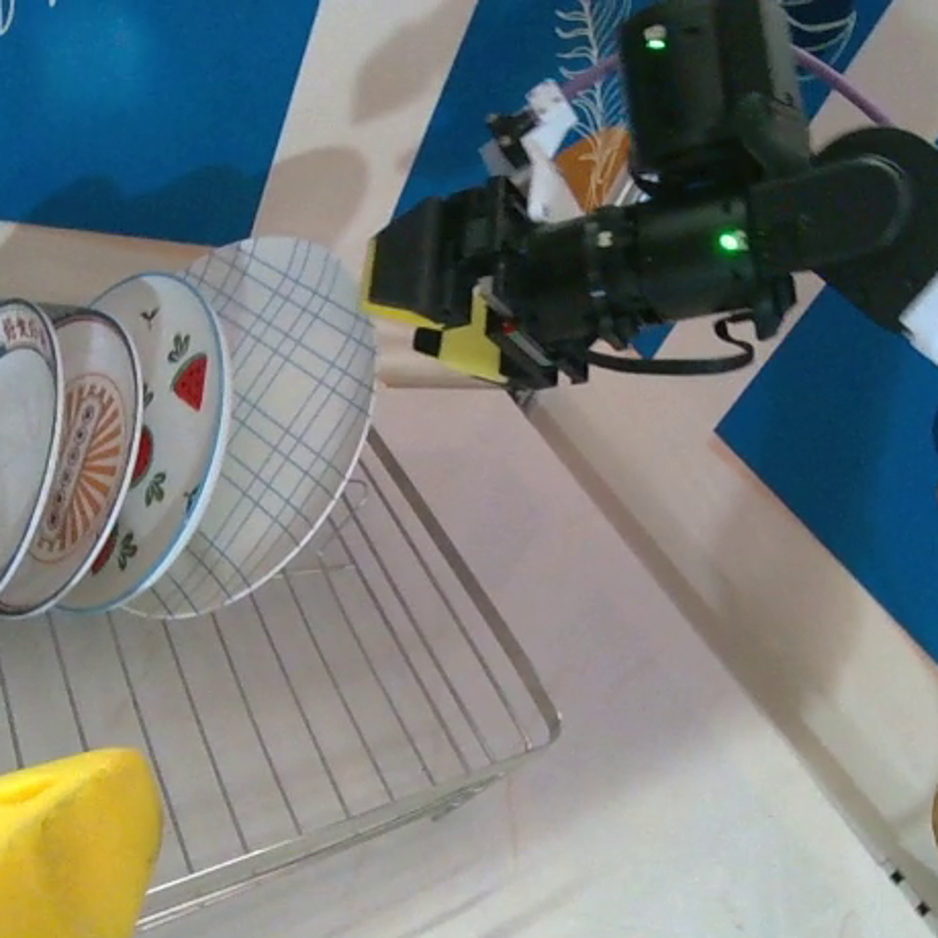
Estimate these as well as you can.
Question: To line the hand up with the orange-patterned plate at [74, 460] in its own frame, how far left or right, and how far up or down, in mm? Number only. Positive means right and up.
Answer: -243, -95

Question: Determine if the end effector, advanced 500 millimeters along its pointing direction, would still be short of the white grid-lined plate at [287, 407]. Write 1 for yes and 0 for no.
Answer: 0

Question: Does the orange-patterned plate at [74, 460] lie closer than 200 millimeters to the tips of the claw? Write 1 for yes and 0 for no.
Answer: 0

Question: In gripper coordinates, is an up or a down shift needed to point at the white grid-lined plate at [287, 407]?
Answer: down

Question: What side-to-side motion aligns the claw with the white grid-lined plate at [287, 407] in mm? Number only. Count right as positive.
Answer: -151

